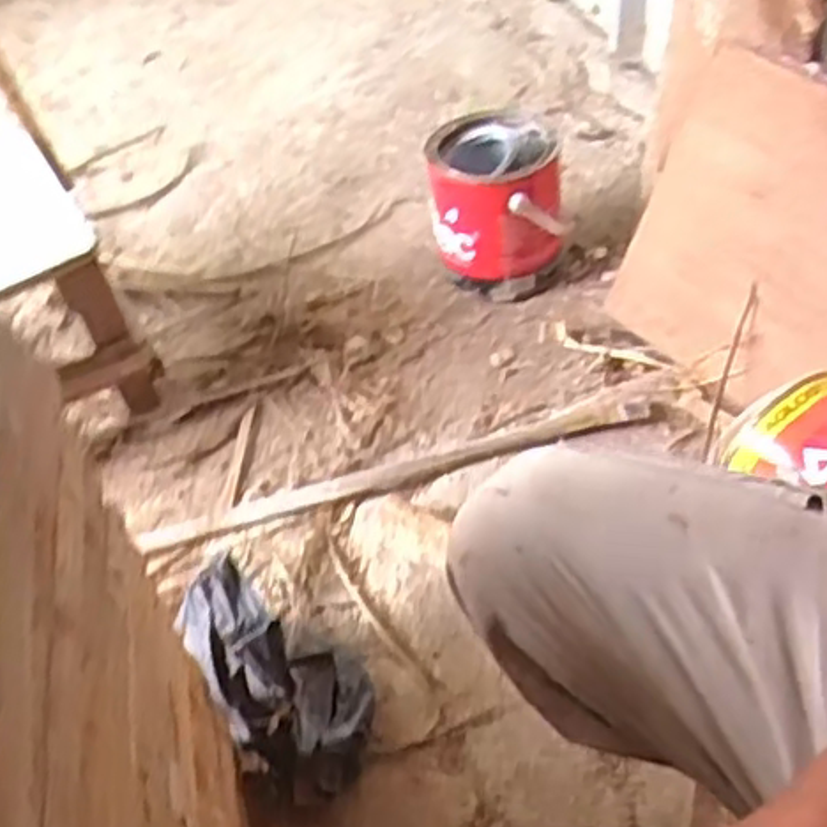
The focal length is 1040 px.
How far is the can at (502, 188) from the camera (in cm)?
121.3
